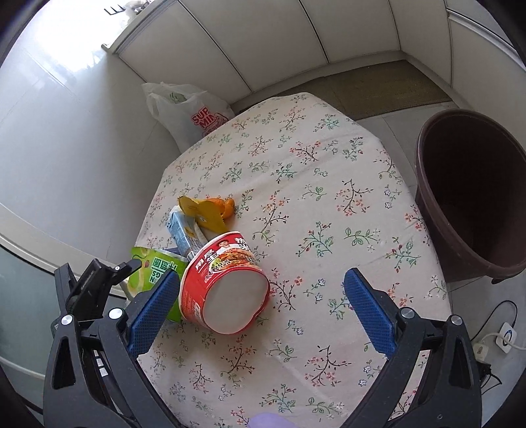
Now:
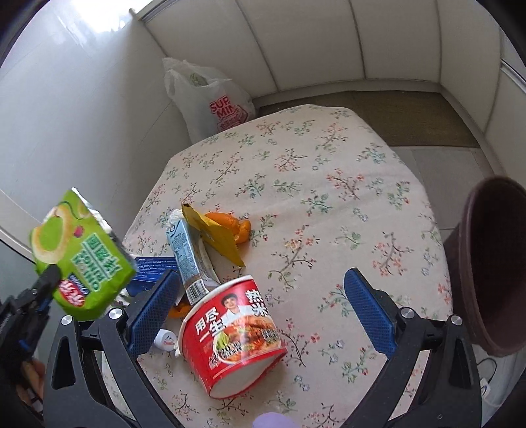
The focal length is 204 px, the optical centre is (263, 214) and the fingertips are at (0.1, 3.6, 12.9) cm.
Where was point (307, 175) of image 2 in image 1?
[274, 153]
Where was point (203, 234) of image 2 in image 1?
[197, 219]
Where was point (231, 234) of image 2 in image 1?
[218, 212]
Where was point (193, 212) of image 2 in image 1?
[186, 199]
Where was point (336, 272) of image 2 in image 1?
[307, 221]
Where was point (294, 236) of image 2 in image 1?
[269, 202]
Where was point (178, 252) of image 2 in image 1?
[175, 237]
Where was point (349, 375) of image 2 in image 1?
[337, 312]
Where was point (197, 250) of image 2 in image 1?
[192, 232]
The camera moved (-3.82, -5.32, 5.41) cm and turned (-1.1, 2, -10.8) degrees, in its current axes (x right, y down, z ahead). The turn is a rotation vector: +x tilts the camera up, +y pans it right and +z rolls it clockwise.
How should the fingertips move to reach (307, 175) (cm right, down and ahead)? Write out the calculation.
Match in image 1: (274, 153)
Lens distortion: small
With the camera's turn undone = (274, 153) rotated by (1.1, -2, 10.8) degrees = (279, 151)
Disparity in x = 279 - 307 = -28 px
Pixels from centre = 279 - 263 = 16 px
Depth = (focal length × move right - pixels from centre × move ahead) / disparity = (204 × (-3.82) - 16 × 5.41) / (-28) = (-779.28 - 86.56) / (-28) = -865.84 / (-28) = 30.9 cm
Right of the camera ≈ 7.0 cm
Down from the camera ≈ -6.1 cm
From the fingertips = (right, down, depth) - fingertips = (7.0, -6.1, 30.9) - (0.1, 3.6, 12.9) = (6.9, -9.7, 18.0) cm
Between the fingers? no
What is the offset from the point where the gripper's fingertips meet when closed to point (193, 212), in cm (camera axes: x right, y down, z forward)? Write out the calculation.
Match in image 1: (186, 199)
Lens distortion: too large to triangulate
Depth ≈ 26.2 cm
Right of the camera ≈ -9.4 cm
Down from the camera ≈ -0.3 cm
From the fingertips = (right, down, depth) - fingertips = (-9.4, -0.3, 26.2) - (0.1, 3.6, 12.9) = (-9.5, -3.9, 13.3) cm
Between the fingers? no
